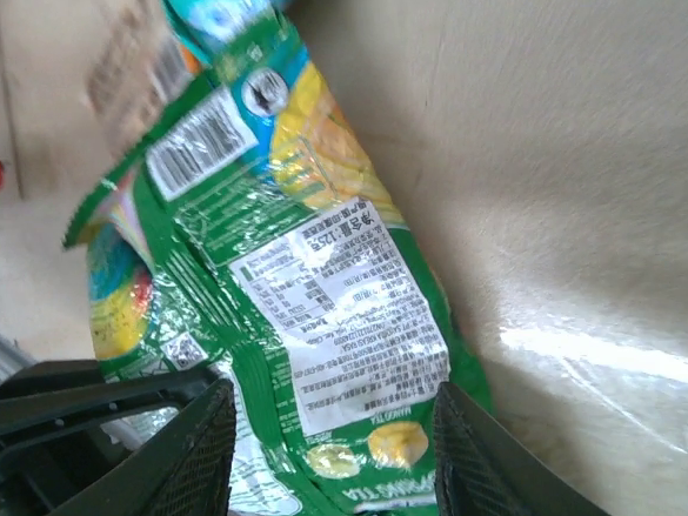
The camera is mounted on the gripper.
What distance separates the packet at (335, 310) from the camera? [millimetres] Leave out the unit.

134

Which is at less depth: pixel (352, 491) or pixel (74, 126)?

pixel (352, 491)

Find the depth of pixel (405, 275). [millimetres] Leave out the unit.

124

need distance the packet at (335, 310) to pixel (60, 241)
[millimetres] Leave out the unit.

285

